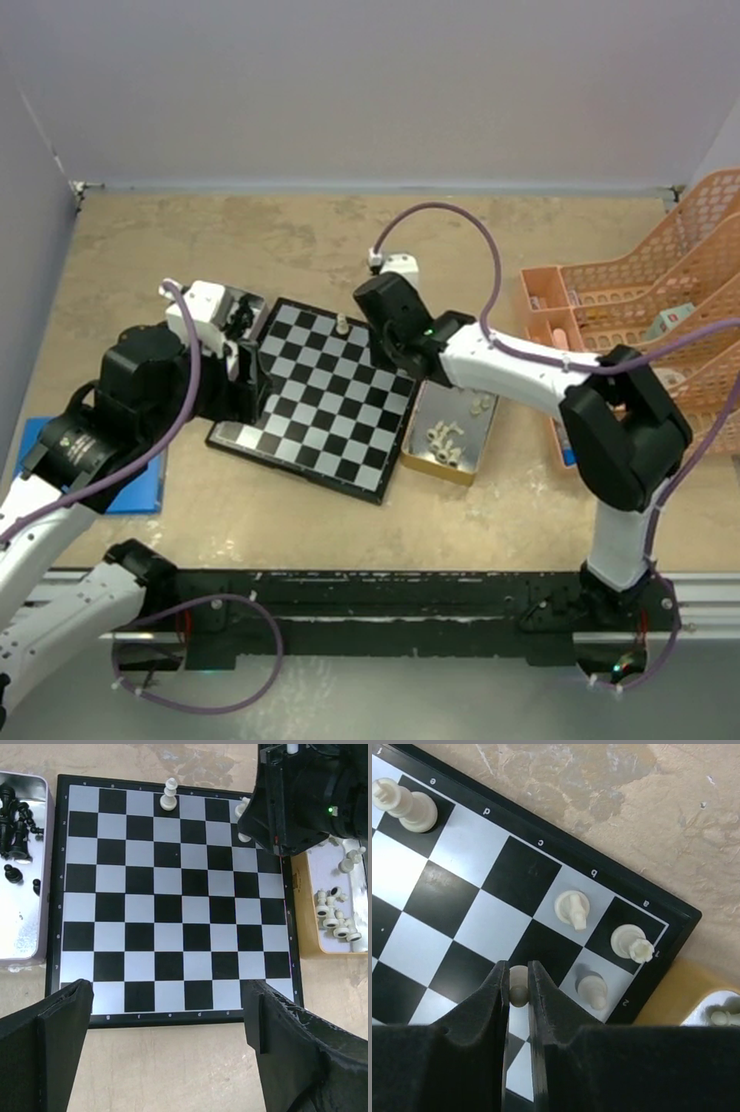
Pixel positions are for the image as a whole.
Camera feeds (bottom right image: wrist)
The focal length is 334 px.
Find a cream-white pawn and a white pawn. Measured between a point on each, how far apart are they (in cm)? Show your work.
Cream-white pawn: pixel (519, 981), depth ≈ 14.0 cm
White pawn: pixel (593, 988), depth ≈ 17.9 cm
Gap in the image plane ≈ 4.0 cm
Depth gap = 17.9 − 14.0 = 3.9 cm
Total distance = √(gap in the image plane² + depth gap²) = √(4.0² + 3.9²) = 5.6 cm
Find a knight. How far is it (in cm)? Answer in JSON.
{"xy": [573, 907], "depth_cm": 16.2}
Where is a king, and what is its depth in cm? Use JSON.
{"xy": [406, 806], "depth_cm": 14.3}
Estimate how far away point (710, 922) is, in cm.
18.9
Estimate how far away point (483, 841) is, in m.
0.172
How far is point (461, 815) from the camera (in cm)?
17.1
